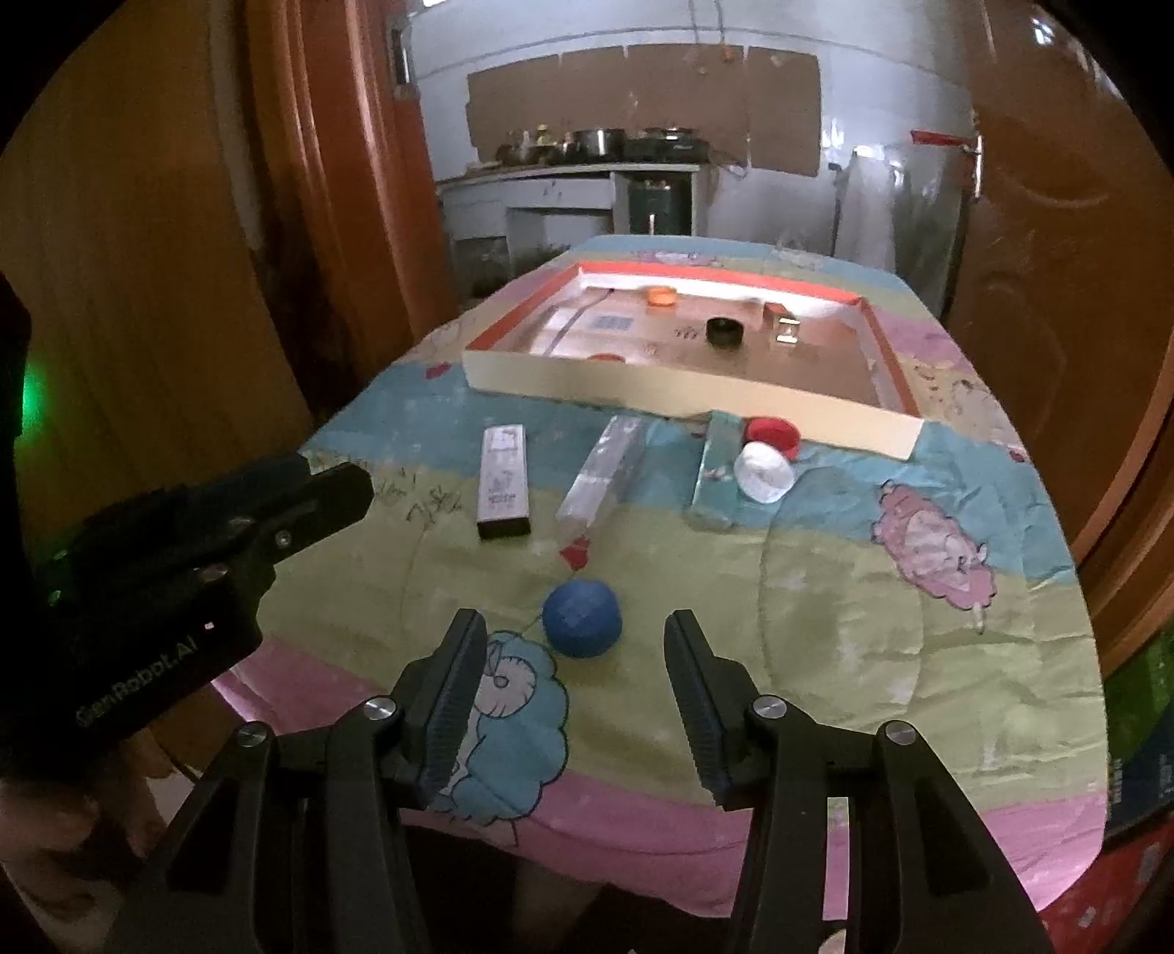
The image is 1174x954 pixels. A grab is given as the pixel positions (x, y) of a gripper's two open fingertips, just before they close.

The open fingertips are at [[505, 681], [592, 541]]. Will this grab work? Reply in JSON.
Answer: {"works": false, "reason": "slips"}

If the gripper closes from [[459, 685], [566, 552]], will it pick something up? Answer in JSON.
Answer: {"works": false, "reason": "misses"}

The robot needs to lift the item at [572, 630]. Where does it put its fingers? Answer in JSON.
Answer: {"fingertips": [[516, 633], [646, 611]]}

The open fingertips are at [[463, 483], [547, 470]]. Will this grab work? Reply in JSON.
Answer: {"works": true}

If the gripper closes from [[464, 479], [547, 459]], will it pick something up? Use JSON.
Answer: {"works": true}

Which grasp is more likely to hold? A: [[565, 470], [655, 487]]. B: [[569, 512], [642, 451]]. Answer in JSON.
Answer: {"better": "A", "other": "too_narrow"}

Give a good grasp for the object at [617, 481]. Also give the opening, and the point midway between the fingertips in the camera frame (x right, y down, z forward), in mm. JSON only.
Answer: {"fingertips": [[568, 471], [649, 488]], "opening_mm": 43, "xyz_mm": [15, -12, 226]}

